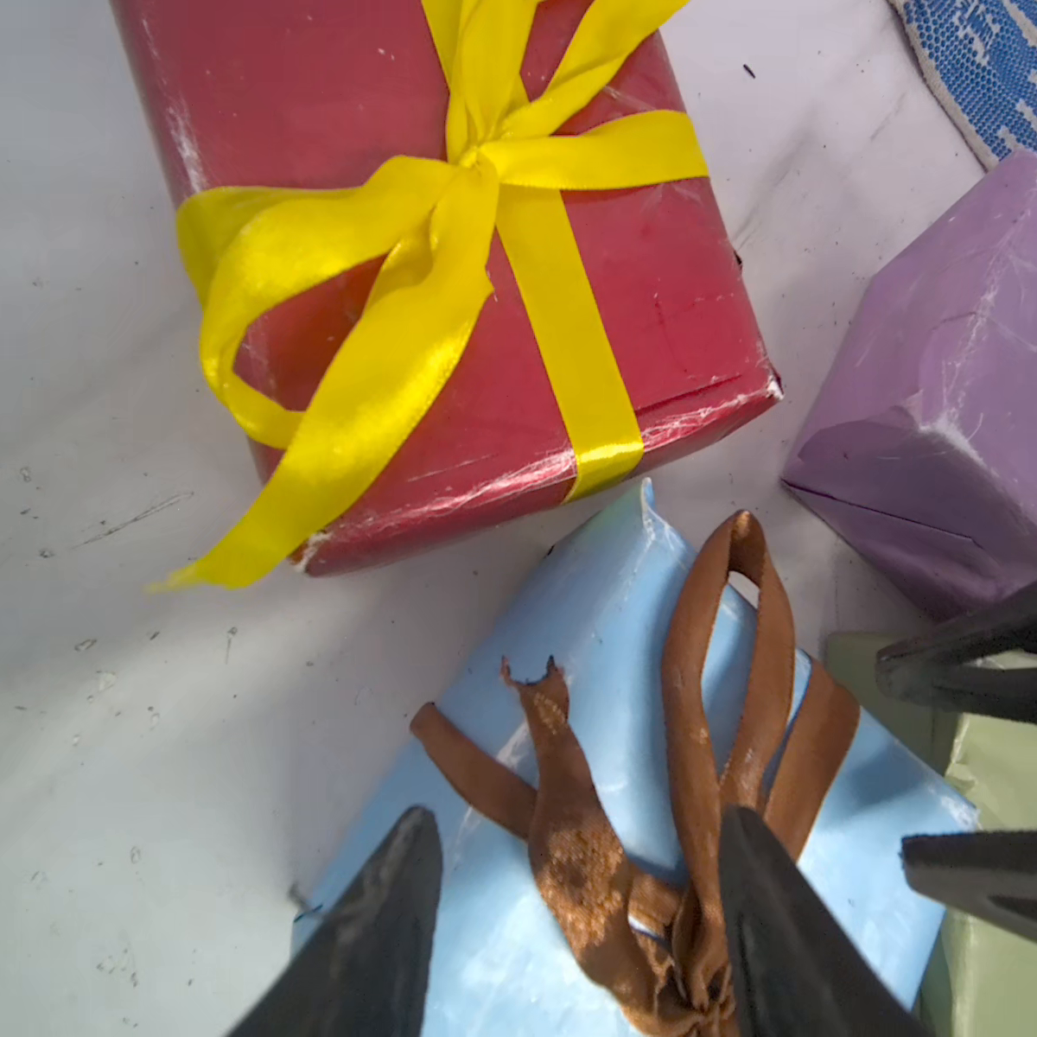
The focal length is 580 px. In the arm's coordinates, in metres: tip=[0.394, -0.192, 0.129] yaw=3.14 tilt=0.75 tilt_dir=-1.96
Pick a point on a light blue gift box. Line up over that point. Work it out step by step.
Light blue gift box: pixel (588, 613)
Spot straight below the gripper: (553, 807)
Error right in the picture ~ 0.011 m
Error up in the picture ~ 0.036 m
Picture right, in the arm's axes = (cos(yaw), sin(yaw)) = (cos(3.14), sin(3.14)) = (-1.000, 0.002)
Picture up, in the arm's axes = (-sin(yaw), cos(yaw)) = (-0.002, -1.000)
Move = error right * picture right + error up * picture up = 0.011 * (-1.000, 0.002) + 0.036 * (-0.002, -1.000) = (-0.011, -0.036) m
Goal = tip + move = (0.394, -0.192) + (-0.011, -0.036) = (0.383, -0.228) m
Length of the move = sqrt((-0.011)**2 + (-0.036)**2) = 0.038 m
Lined up to begin with (within 0.02 m)? 0.038 >= 0.02, so no
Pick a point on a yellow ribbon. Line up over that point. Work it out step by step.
Yellow ribbon: pixel (266, 243)
Spot straight below the gripper: (553, 807)
Error right in the picture ~ -0.058 m
Error up in the picture ~ 0.095 m
Picture right, in the arm's axes = (cos(yaw), sin(yaw)) = (cos(3.14), sin(3.14)) = (-1.000, 0.002)
Picture up, in the arm's axes = (-sin(yaw), cos(yaw)) = (-0.002, -1.000)
Move = error right * picture right + error up * picture up = -0.058 * (-1.000, 0.002) + 0.095 * (-0.002, -1.000) = (0.058, -0.095) m
Goal = tip + move = (0.394, -0.192) + (0.058, -0.095) = (0.452, -0.287) m
Length of the move = sqrt(0.058**2 + (-0.095)**2) = 0.111 m
Lined up to begin with (within 0.02 m)? 0.111 >= 0.02, so no
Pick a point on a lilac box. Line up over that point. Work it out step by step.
Lilac box: pixel (1021, 412)
Spot straight below the gripper: (553, 807)
Error right in the picture ~ 0.164 m
Error up in the picture ~ 0.099 m
Picture right, in the arm's axes = (cos(yaw), sin(yaw)) = (cos(3.14), sin(3.14)) = (-1.000, 0.002)
Picture up, in the arm's axes = (-sin(yaw), cos(yaw)) = (-0.002, -1.000)
Move = error right * picture right + error up * picture up = 0.164 * (-1.000, 0.002) + 0.099 * (-0.002, -1.000) = (-0.164, -0.099) m
Goal = tip + move = (0.394, -0.192) + (-0.164, -0.099) = (0.230, -0.291) m
Length of the move = sqrt((-0.164)**2 + (-0.099)**2) = 0.192 m
Lined up to begin with (within 0.02 m)? 0.192 >= 0.02, so no
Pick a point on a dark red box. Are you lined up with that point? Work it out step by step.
Dark red box: pixel (289, 92)
Spot straight below the gripper: (553, 807)
Error right in the picture ~ -0.061 m
Error up in the picture ~ 0.141 m
Picture right, in the arm's axes = (cos(yaw), sin(yaw)) = (cos(3.14), sin(3.14)) = (-1.000, 0.002)
Picture up, in the arm's axes = (-sin(yaw), cos(yaw)) = (-0.002, -1.000)
Move = error right * picture right + error up * picture up = -0.061 * (-1.000, 0.002) + 0.141 * (-0.002, -1.000) = (0.061, -0.141) m
Goal = tip + move = (0.394, -0.192) + (0.061, -0.141) = (0.455, -0.333) m
Length of the move = sqrt(0.061**2 + (-0.141)**2) = 0.154 m
Lined up (within 0.02 m)? 0.154 >= 0.02, so no
